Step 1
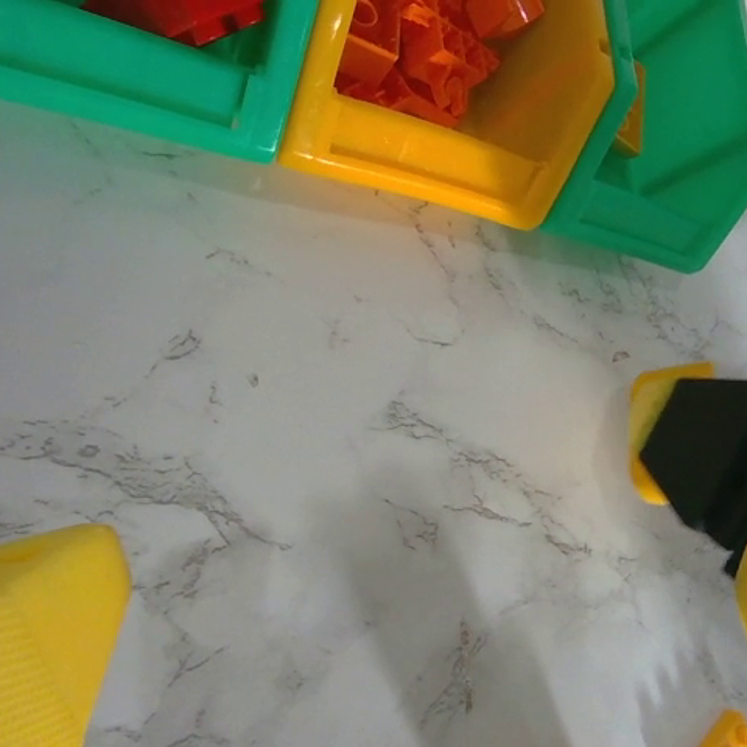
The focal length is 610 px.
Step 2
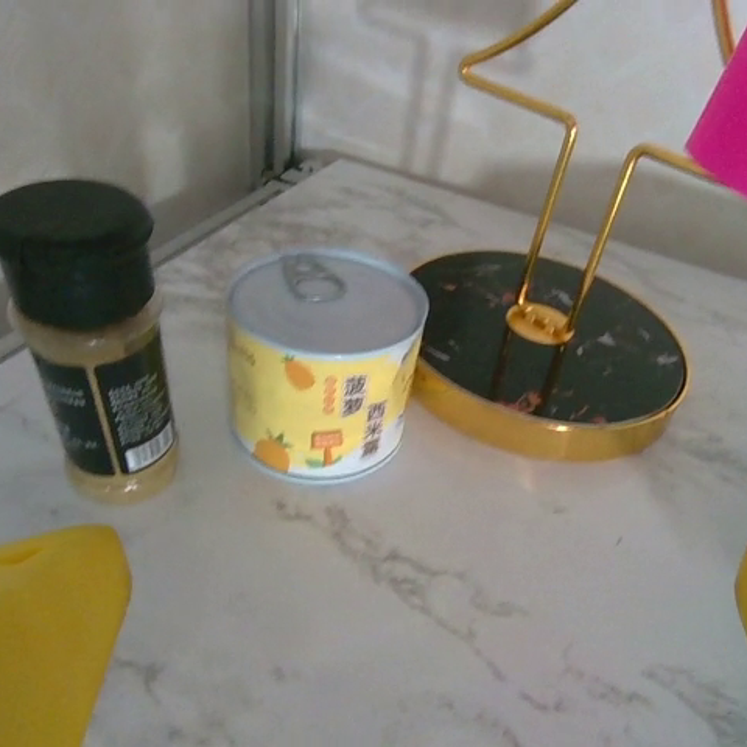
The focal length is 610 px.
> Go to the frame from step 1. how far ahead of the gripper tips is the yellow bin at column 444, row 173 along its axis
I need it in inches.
7.0in more.
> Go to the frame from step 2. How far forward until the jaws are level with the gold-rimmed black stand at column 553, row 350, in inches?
Approx. 7.7in.
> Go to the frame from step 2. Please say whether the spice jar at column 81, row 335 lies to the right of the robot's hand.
Nope.
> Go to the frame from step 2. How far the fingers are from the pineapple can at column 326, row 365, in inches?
Estimated at 4.6in.
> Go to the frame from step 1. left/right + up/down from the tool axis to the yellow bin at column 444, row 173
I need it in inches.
The move is 0.1in to the right and 0.9in up.
